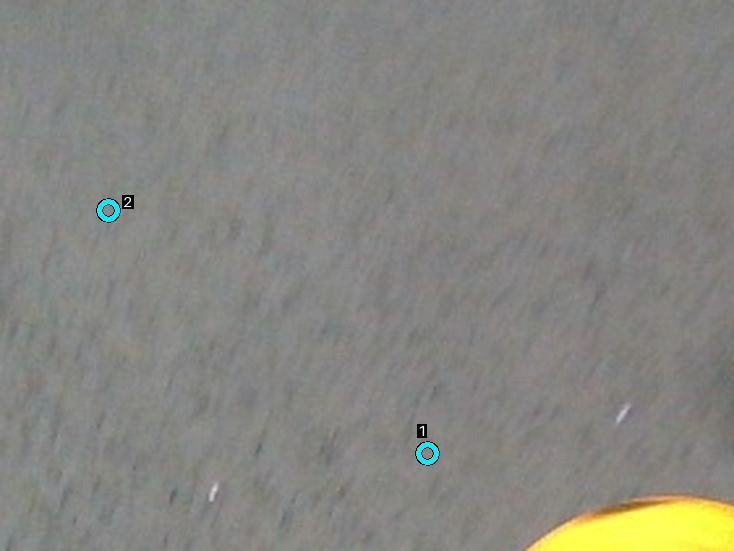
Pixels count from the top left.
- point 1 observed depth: 28 cm
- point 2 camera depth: 39 cm
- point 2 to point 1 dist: 17 cm
